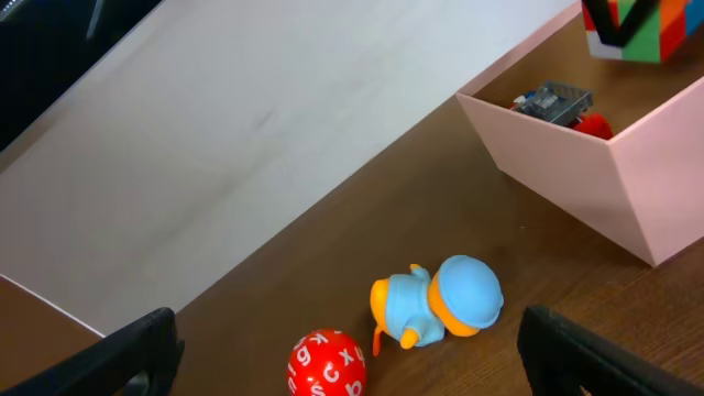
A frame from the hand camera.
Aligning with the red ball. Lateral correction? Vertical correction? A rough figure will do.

Left by 19 mm and down by 153 mm.

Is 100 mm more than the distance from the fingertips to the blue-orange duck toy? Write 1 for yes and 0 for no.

0

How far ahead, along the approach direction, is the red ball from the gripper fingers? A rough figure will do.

~114 mm.

